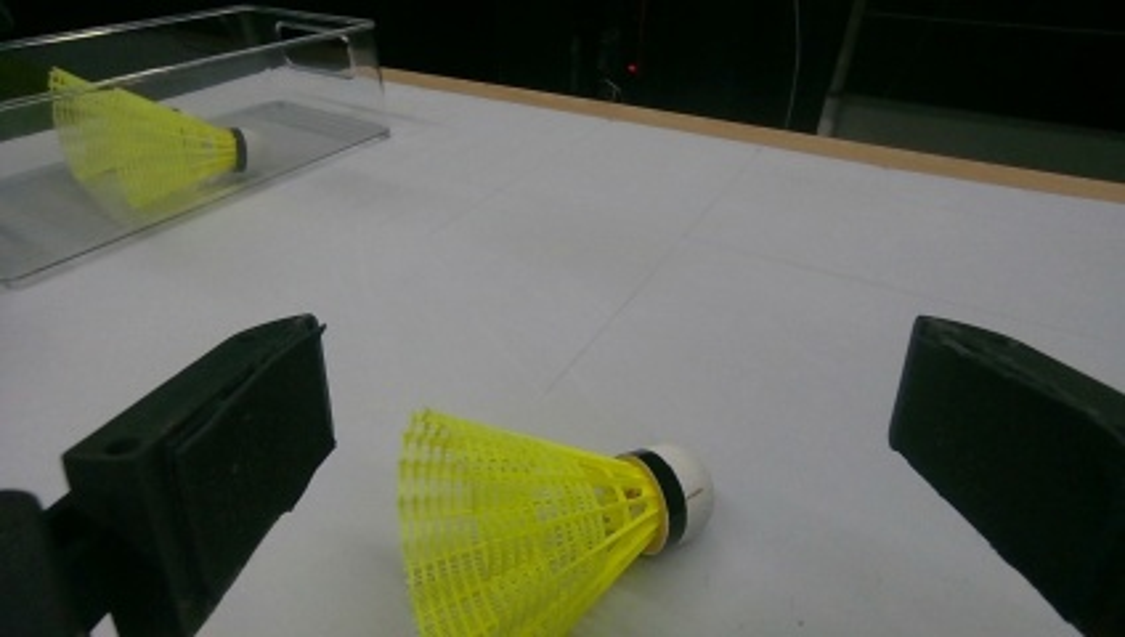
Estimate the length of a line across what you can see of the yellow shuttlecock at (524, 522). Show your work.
True span ≈ 8.2 cm
Edge pixels: (399, 522), (704, 522)
Span in pixels = 704 - 399 = 305 px
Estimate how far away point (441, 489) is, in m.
0.155
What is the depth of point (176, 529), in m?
0.056
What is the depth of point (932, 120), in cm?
129.5
